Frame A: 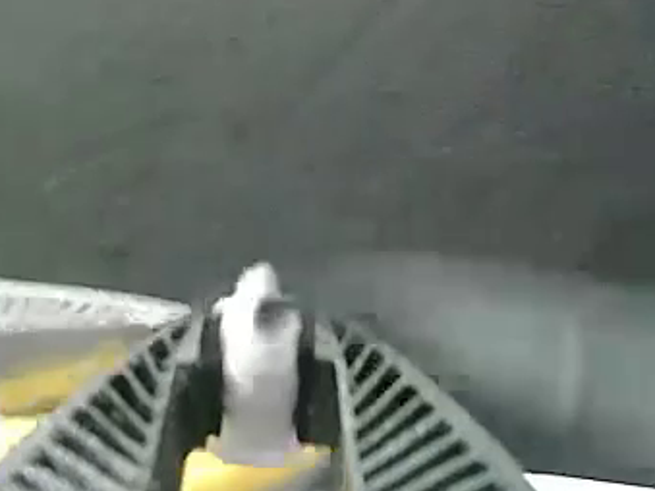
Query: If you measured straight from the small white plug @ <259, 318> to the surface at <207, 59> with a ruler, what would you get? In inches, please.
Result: 11
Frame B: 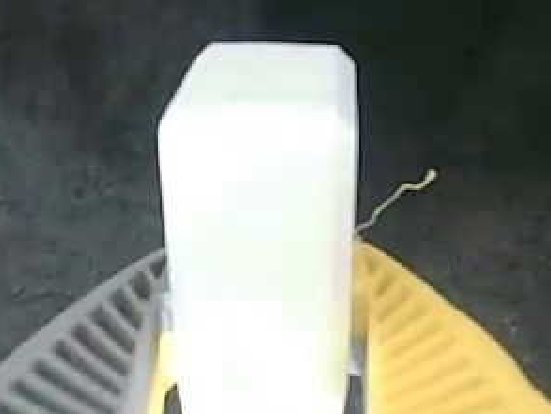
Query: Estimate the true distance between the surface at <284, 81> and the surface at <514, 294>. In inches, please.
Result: 3
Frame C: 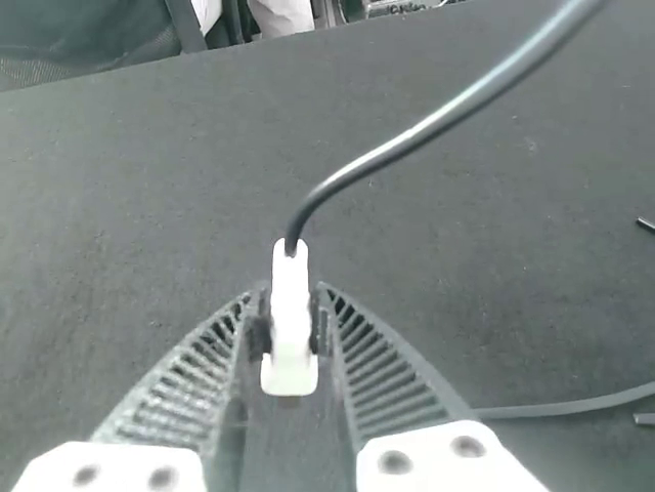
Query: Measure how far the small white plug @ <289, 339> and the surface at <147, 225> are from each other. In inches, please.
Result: 8
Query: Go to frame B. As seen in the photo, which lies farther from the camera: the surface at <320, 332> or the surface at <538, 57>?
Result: surface at <538, 57>
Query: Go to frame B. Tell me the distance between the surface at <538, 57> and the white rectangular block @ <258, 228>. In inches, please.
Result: 2
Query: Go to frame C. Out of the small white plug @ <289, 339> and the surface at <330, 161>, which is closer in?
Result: small white plug @ <289, 339>
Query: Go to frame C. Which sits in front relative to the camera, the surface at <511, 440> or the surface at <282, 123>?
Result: surface at <511, 440>
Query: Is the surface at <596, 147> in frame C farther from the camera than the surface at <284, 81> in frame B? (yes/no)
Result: Yes.
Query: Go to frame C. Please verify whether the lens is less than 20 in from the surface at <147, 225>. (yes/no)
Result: Yes.
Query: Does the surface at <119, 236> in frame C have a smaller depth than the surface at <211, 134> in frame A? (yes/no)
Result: Yes.
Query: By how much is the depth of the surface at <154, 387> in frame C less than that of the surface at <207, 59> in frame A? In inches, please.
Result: 12
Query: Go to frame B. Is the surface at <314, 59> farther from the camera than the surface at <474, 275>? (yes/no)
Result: No.
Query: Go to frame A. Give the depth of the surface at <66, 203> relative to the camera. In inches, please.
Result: 14
